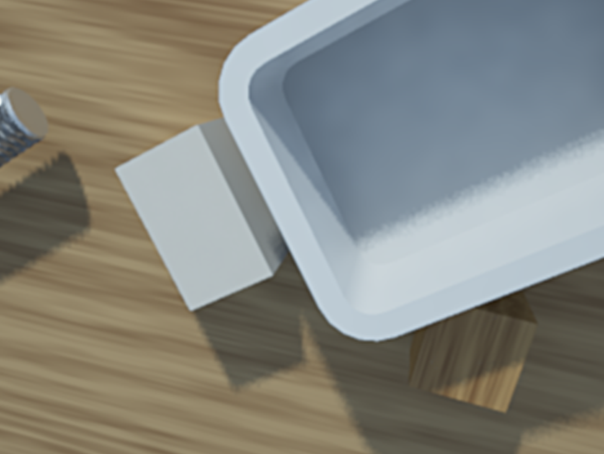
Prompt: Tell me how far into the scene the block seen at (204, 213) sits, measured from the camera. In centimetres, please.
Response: 22.1

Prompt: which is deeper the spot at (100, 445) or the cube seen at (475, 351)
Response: spot at (100, 445)

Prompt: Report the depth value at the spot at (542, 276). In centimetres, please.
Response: 18.8

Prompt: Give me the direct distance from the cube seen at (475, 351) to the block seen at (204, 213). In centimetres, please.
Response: 9.7

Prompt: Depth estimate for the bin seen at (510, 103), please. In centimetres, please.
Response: 22.9

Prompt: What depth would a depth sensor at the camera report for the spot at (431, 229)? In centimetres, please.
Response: 24.1

